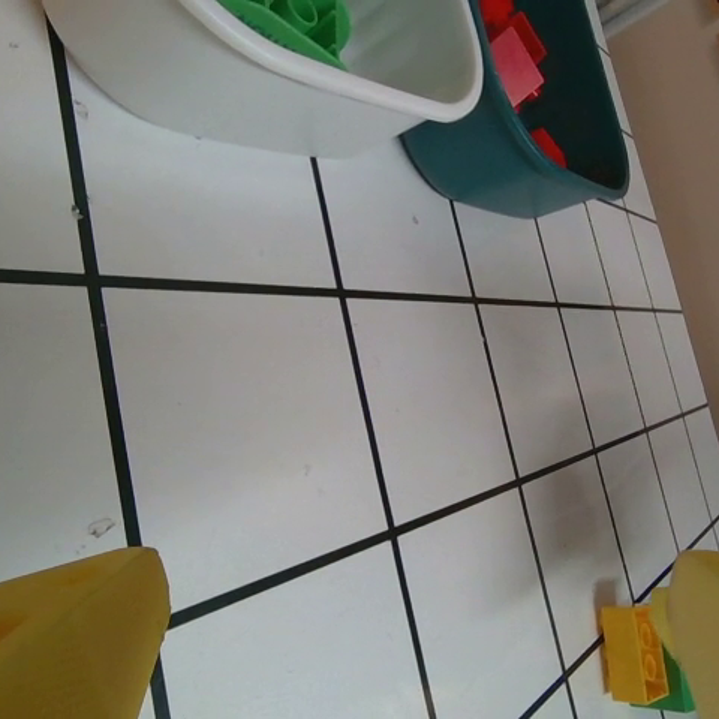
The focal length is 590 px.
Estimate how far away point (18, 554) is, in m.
0.142
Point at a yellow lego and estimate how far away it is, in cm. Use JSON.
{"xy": [632, 647], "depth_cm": 32.1}
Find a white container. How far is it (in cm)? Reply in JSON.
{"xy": [180, 63], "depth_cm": 16.7}
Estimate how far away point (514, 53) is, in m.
0.343
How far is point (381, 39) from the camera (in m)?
0.274
